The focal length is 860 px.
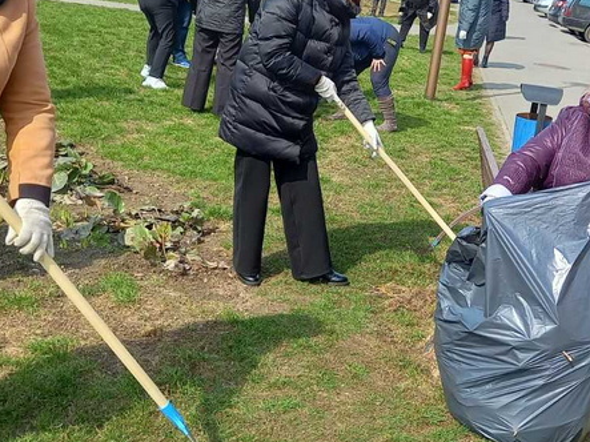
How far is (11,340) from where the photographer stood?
4.03 metres

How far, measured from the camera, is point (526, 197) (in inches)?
133

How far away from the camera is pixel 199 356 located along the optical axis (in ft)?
13.3

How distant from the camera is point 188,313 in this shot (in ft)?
14.9

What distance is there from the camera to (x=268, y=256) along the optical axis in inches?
214

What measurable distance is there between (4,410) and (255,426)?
3.24 ft

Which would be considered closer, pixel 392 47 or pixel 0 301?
pixel 0 301

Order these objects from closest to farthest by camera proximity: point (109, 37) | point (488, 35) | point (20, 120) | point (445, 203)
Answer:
point (20, 120)
point (445, 203)
point (109, 37)
point (488, 35)

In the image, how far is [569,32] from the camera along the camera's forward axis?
94.0 ft

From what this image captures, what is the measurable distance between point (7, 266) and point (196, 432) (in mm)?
1888

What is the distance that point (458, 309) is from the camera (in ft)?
11.5

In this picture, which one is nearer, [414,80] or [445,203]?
[445,203]

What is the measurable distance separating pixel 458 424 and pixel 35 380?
5.93 ft

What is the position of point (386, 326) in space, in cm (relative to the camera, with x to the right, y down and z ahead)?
(50, 57, 462)

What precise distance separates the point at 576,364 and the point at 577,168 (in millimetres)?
869

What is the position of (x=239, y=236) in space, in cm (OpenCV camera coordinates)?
(-32, 9, 494)

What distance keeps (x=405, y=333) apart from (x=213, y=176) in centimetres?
283

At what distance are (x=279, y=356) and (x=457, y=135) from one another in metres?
6.07

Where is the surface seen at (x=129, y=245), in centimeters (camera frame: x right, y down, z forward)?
(-100, 15, 526)

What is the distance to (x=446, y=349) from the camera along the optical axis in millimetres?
3574

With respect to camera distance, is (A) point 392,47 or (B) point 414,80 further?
(B) point 414,80

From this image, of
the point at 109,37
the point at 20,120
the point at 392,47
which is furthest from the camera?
the point at 109,37

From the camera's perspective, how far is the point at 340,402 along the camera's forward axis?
12.4 feet
